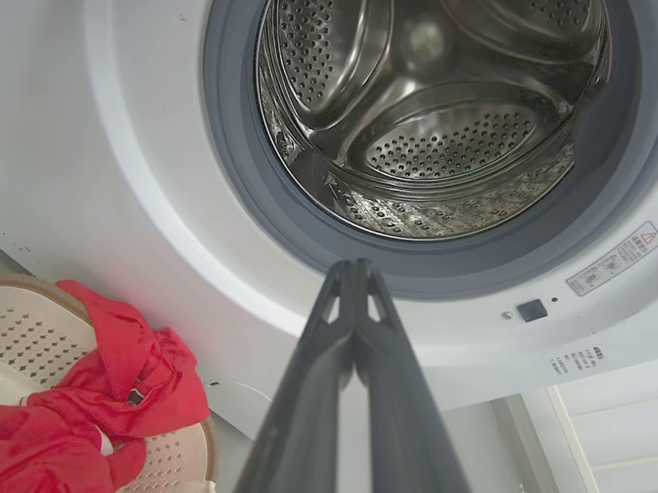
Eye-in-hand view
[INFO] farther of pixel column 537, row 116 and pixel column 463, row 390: pixel column 537, row 116
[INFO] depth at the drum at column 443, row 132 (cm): 67.3
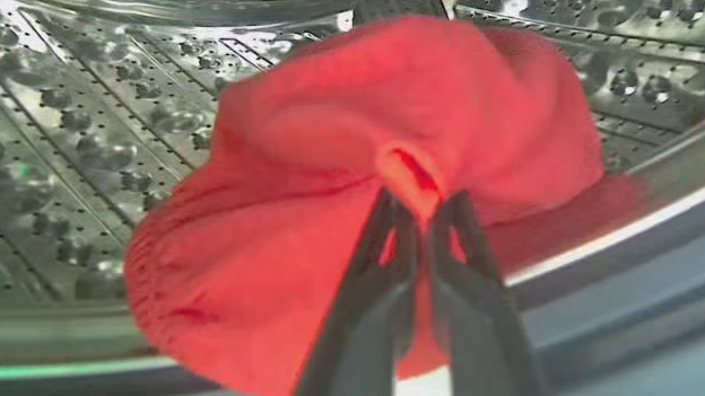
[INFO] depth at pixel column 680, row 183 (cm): 14.8
